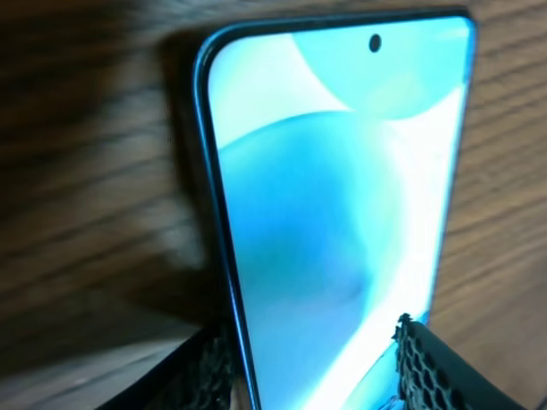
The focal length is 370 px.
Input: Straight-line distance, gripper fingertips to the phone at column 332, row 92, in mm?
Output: Approximately 60 millimeters
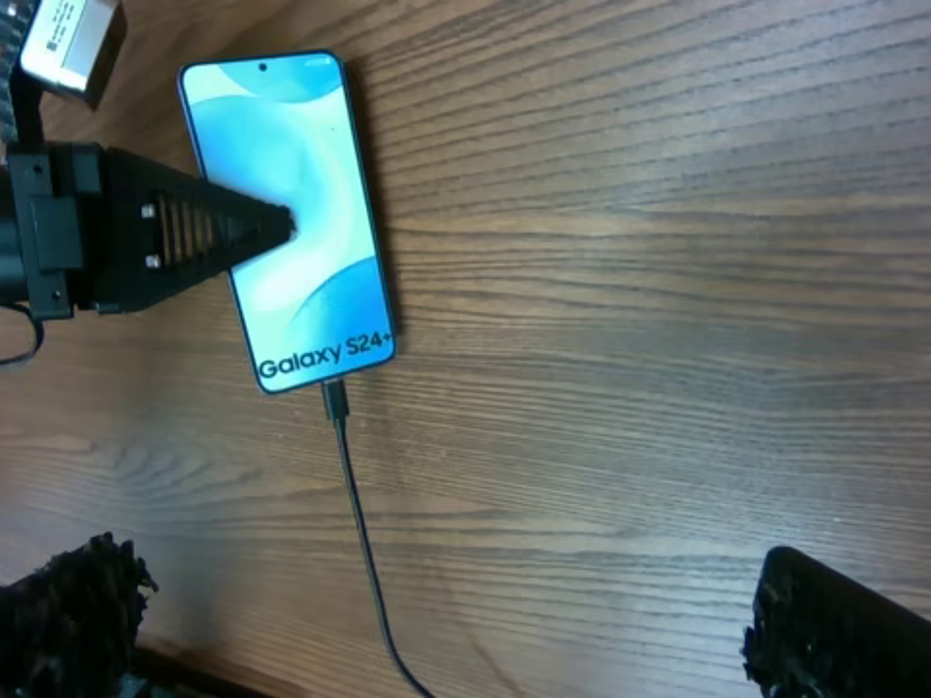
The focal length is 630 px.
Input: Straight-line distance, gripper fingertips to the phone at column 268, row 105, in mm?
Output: Approximately 256 millimeters
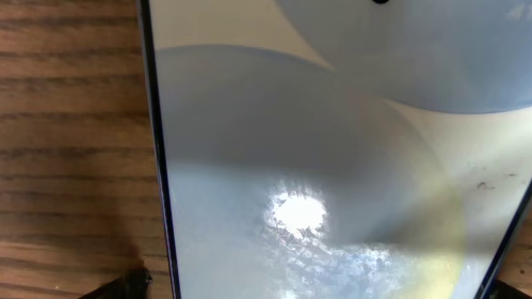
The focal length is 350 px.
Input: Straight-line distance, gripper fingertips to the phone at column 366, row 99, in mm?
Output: Approximately 58 millimeters
